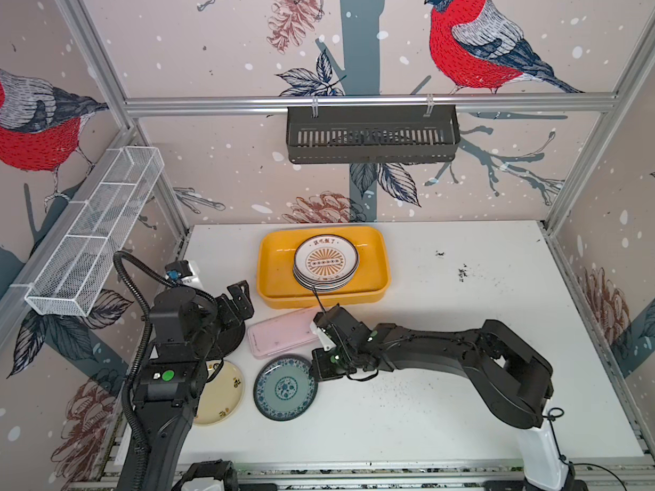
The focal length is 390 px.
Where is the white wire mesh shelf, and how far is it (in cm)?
(71, 280), 71.4 cm
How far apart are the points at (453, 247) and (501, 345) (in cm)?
65.7
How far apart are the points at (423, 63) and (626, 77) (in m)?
0.47
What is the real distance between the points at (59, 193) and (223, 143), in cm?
41.4
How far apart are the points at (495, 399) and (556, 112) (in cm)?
80.7
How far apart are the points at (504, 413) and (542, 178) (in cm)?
84.9
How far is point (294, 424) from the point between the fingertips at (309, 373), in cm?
11.2
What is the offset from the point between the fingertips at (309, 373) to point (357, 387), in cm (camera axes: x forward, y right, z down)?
-0.6, 11.0, 2.9
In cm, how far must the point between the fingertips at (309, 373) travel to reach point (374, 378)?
18.2
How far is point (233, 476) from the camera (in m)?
0.68
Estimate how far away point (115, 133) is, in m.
0.95
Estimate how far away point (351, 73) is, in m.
0.92
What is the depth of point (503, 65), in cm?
90.3
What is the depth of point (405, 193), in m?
1.19
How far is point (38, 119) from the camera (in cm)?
72.1
